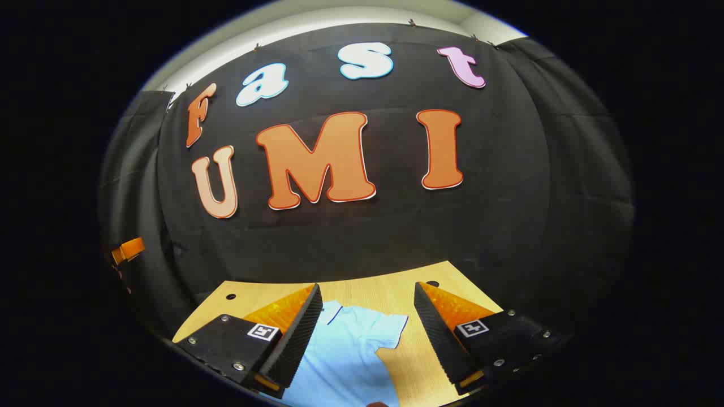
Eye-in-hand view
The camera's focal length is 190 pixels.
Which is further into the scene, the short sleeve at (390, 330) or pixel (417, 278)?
pixel (417, 278)
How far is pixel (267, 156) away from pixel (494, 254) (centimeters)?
93.2 cm
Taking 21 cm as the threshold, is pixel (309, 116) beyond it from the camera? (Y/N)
Y
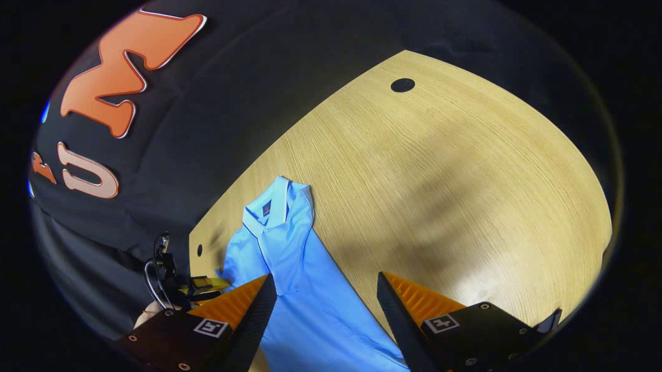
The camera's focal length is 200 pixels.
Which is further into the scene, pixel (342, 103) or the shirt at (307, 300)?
pixel (342, 103)
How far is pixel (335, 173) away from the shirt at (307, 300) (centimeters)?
25.5 cm
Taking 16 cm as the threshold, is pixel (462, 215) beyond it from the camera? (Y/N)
Y
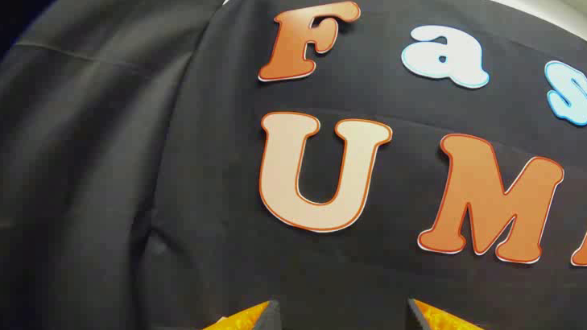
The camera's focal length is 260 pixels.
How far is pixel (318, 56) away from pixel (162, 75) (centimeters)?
45.0 cm
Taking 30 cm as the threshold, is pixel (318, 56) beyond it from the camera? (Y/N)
Y
